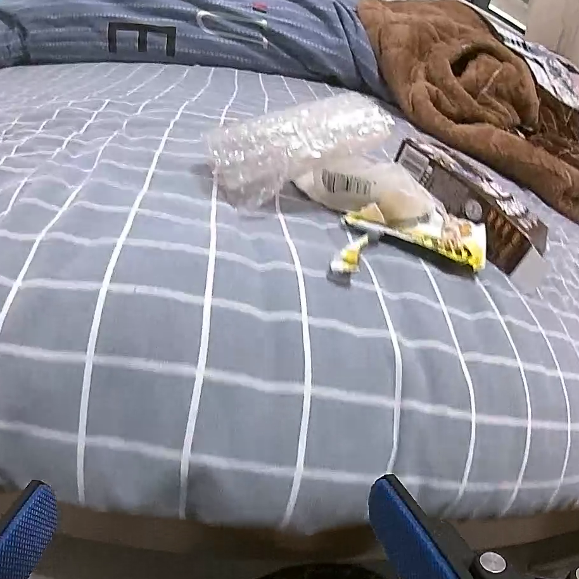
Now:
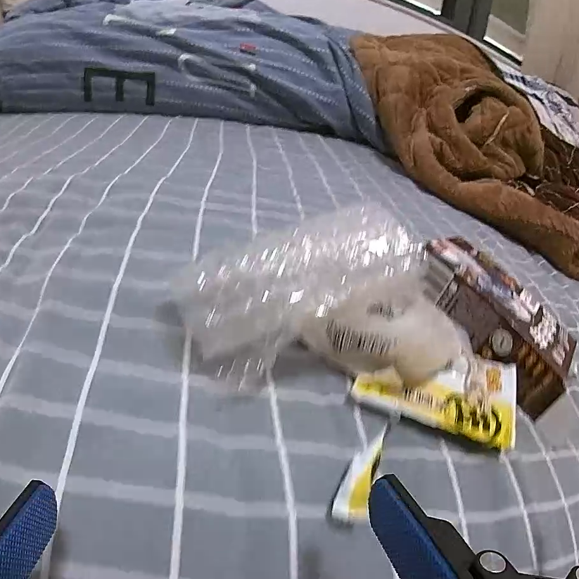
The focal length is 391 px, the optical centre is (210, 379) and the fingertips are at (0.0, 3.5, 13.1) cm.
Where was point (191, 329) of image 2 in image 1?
[218, 168]
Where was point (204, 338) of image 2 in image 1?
[228, 173]
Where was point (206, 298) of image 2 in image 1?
[230, 145]
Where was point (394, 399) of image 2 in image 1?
[379, 226]
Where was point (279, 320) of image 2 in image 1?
[284, 159]
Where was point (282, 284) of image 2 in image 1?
[286, 137]
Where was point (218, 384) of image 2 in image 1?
[240, 207]
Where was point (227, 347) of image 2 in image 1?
[246, 179]
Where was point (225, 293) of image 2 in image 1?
[244, 142]
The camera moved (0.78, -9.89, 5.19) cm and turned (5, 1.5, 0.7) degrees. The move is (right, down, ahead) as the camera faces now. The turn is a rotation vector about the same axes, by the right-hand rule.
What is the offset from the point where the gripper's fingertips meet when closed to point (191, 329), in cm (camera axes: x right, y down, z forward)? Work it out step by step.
Same point in image 1: (218, 168)
Lens distortion: too large to triangulate
Depth by eye ≈ 20.4 cm
Right of the camera = (x - centre x) × depth / focal length = (191 - 210) × 20.4 / 391 = -1.0 cm
Down from the camera = (y - centre y) × depth / focal length = (329 - 379) × 20.4 / 391 = -2.6 cm
Offset = (right, down, depth) - fingertips = (-1.0, -2.6, 20.4) - (0.0, 3.5, 13.1) = (-1.0, -6.1, 7.3) cm
Would the fingertips close on that exact spot? no
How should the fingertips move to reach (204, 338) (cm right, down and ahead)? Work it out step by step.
Same point in image 1: (228, 173)
Lens distortion: too large to triangulate
Depth by eye ≈ 20.3 cm
Right of the camera = (x - centre x) × depth / focal length = (204 - 210) × 20.3 / 391 = -0.3 cm
Down from the camera = (y - centre y) × depth / focal length = (338 - 379) × 20.3 / 391 = -2.1 cm
Offset = (right, down, depth) - fingertips = (-0.3, -2.1, 20.3) - (0.0, 3.5, 13.1) = (-0.3, -5.6, 7.2) cm
Would the fingertips close on that exact spot? no
